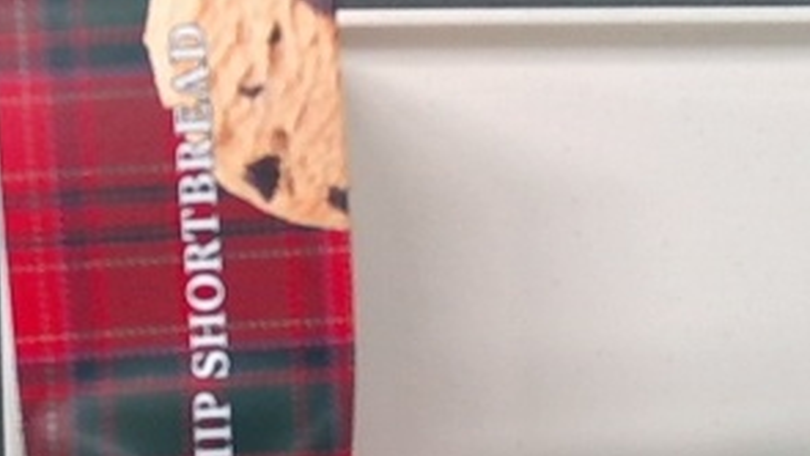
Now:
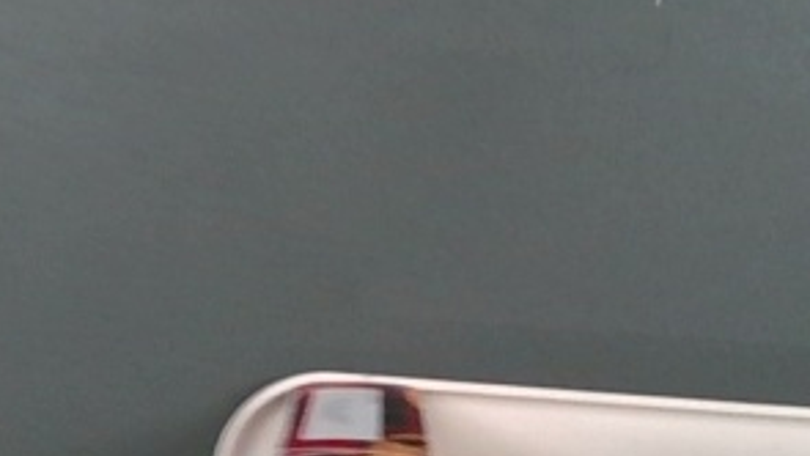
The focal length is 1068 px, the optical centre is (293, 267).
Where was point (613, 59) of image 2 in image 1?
out of view
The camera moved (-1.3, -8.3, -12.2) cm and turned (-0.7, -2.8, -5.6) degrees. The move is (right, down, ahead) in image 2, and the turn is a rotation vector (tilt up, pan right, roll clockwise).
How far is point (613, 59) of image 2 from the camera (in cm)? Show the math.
In image 1: out of view, so can't triangulate
Estimated depth ~ 32.2 cm
